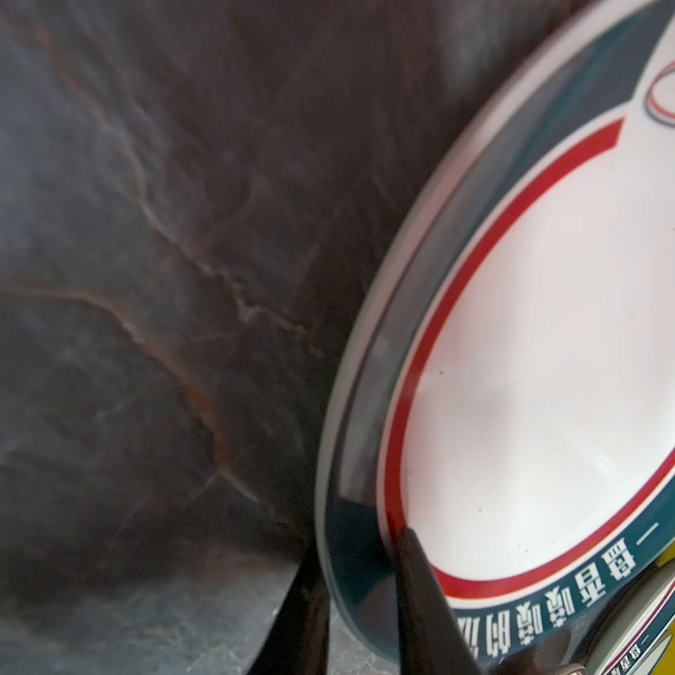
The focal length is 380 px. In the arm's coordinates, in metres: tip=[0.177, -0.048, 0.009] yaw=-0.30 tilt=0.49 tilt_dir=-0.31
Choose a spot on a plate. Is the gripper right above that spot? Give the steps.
Plate: pixel (612, 282)
Where the gripper would land: (359, 555)
Offset right in the picture ~ 0.073 m
Offset up in the picture ~ 0.056 m
Picture right, in the arm's axes = (cos(yaw), sin(yaw)) = (cos(-0.30), sin(-0.30)) = (0.955, -0.296)
Picture up, in the arm's axes = (-sin(yaw), cos(yaw)) = (0.296, 0.955)
Move = offset right * picture right + offset up * picture up = 0.073 * (0.955, -0.296) + 0.056 * (0.296, 0.955) = (0.086, 0.032) m
Goal = tip + move = (0.177, -0.048) + (0.086, 0.032) = (0.263, -0.016) m
Length of the move = sqrt(0.086**2 + 0.032**2) = 0.092 m
Lined up (within 0.02 m)? 0.092 >= 0.02, so no
